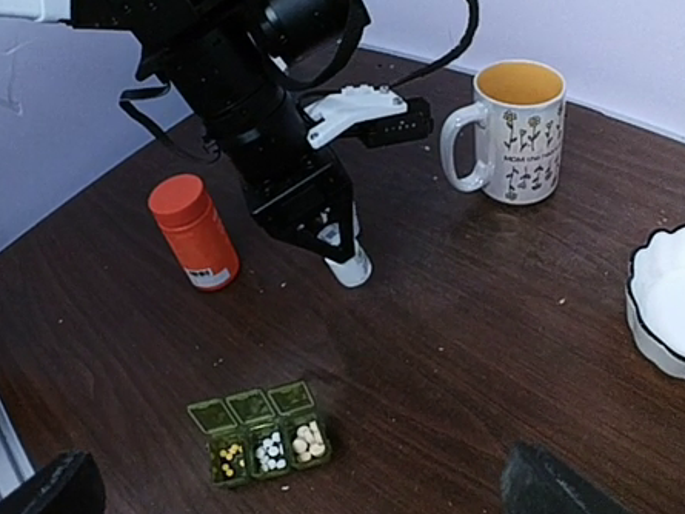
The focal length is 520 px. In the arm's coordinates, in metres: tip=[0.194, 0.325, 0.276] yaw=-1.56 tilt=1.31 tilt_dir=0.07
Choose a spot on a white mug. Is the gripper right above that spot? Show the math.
White mug: at (517, 110)
Going straight down, the gripper lands: below the picture
Gap right in the picture ≈ 0.160 m
Gap up in the picture ≈ 0.333 m
Picture right, in the arm's axes = (cos(yaw), sin(yaw)) = (cos(-1.56), sin(-1.56)) = (0.011, -1.000)
Picture up, in the arm's axes = (-sin(yaw), cos(yaw)) = (1.000, 0.011)
Move = gap right · picture right + gap up · picture up = 0.160 · (0.011, -1.000) + 0.333 · (1.000, 0.011) = (0.335, -0.156) m
New position = tip + move = (0.194, 0.325) + (0.335, -0.156) = (0.529, 0.169) m
Distance to move = √(0.335² + (-0.156)²) = 0.370 m
Lined up (within 0.02 m)? 0.370 ≥ 0.02, so no
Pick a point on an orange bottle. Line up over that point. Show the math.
Orange bottle: at (182, 205)
Going straight down, the gripper lands: below the picture
Gap right in the picture ≈ -0.135 m
Gap up in the picture ≈ 0.300 m
Picture right, in the arm's axes = (cos(yaw), sin(yaw)) = (cos(-1.56), sin(-1.56)) = (0.011, -1.000)
Picture up, in the arm's axes = (-sin(yaw), cos(yaw)) = (1.000, 0.011)
Move = gap right · picture right + gap up · picture up = -0.135 · (0.011, -1.000) + 0.300 · (1.000, 0.011) = (0.299, 0.138) m
New position = tip + move = (0.194, 0.325) + (0.299, 0.138) = (0.493, 0.463) m
Distance to move = √(0.299² + 0.138²) = 0.329 m
Already lined up (within 0.02 m)? 0.329 ≥ 0.02, so no
